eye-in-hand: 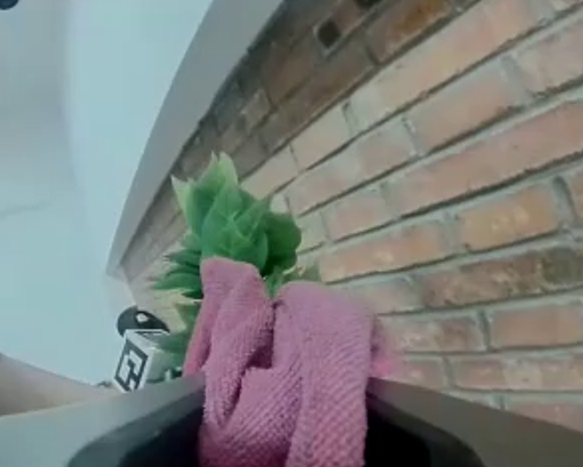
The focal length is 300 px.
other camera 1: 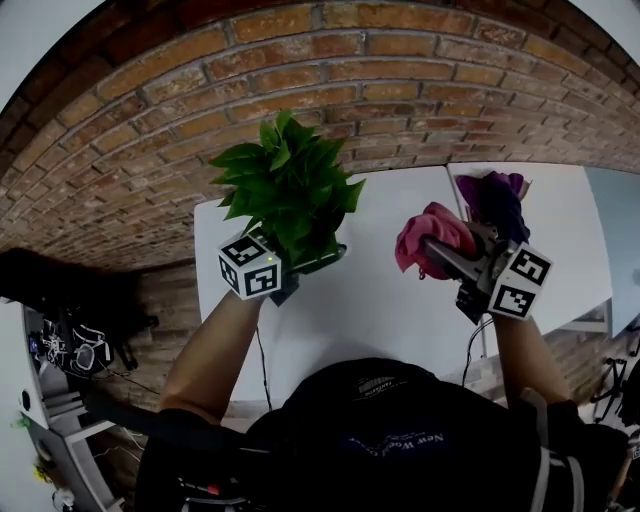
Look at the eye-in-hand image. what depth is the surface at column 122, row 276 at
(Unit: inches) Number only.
88.0

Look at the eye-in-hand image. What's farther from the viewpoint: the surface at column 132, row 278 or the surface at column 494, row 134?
surface at column 132, row 278

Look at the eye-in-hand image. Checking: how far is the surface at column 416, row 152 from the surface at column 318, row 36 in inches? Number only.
8.3

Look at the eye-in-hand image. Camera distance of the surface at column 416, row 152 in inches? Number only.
12.8

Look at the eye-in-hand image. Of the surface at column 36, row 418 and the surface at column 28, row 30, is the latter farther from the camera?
Yes.

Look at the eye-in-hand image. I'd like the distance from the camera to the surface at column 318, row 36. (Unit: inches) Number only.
14.6

